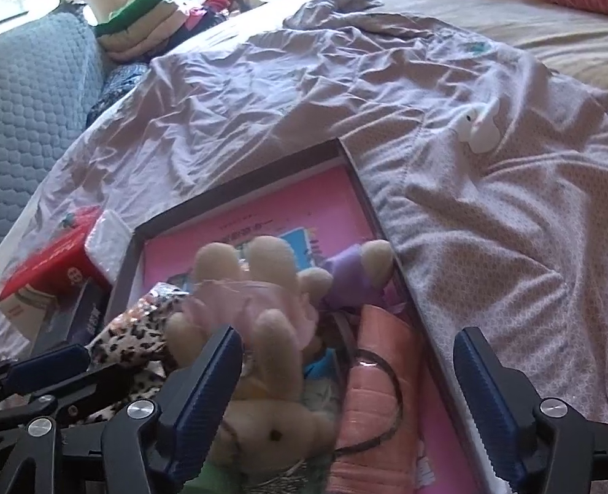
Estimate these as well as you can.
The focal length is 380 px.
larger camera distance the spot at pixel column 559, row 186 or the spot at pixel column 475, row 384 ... the spot at pixel column 559, row 186
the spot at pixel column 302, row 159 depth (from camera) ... 0.337 m
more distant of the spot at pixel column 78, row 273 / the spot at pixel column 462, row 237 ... the spot at pixel column 78, row 273
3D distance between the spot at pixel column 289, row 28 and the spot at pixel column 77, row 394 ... 0.851 m
